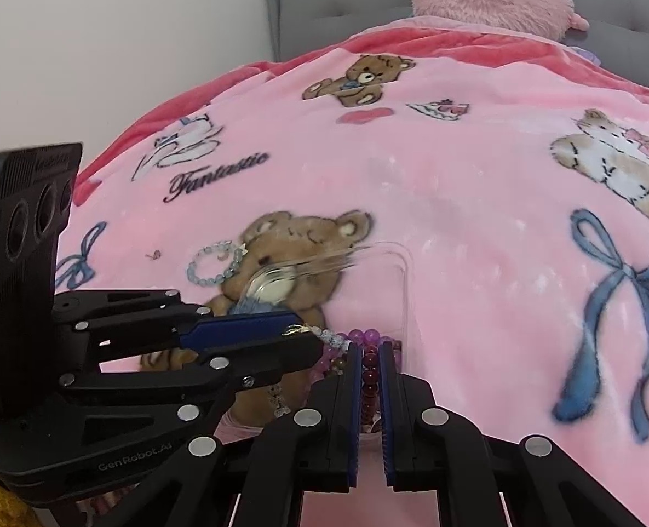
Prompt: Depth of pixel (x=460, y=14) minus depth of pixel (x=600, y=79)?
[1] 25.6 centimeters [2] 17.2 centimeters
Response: 2

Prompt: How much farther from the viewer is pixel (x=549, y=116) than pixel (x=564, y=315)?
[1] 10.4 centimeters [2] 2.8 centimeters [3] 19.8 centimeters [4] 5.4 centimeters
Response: 3

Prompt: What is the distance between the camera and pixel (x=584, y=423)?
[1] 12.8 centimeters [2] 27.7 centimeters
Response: 1

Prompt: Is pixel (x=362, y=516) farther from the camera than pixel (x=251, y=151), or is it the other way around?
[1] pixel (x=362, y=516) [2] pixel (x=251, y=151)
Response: 2

